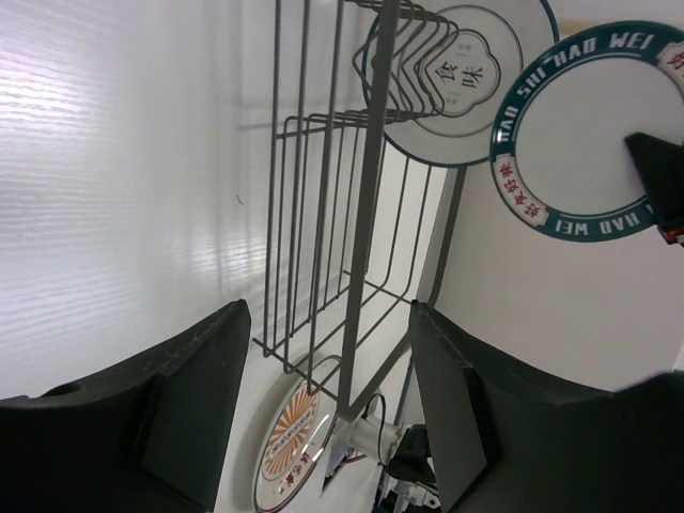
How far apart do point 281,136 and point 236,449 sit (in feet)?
1.000

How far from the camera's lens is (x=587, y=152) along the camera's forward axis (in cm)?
35.6

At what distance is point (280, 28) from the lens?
0.292 m

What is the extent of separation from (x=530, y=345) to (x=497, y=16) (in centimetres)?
86.5

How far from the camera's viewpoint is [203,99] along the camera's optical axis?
0.255 m

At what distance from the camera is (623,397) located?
0.124 ft

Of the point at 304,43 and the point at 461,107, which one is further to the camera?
the point at 461,107

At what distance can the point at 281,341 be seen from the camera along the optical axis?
422 millimetres

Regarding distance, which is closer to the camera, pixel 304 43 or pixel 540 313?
pixel 304 43

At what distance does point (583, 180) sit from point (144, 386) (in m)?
0.389

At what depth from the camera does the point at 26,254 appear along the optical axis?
0.191m

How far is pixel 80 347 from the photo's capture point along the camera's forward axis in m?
0.230

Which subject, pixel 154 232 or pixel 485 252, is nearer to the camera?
pixel 154 232

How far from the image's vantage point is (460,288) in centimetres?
109.2

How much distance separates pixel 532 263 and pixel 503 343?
0.223 m

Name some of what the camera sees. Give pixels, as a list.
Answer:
- rack (321, 215)

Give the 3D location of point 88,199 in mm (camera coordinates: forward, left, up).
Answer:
(209, 130, 29)

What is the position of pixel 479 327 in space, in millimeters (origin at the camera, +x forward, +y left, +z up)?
(1094, -348, -185)
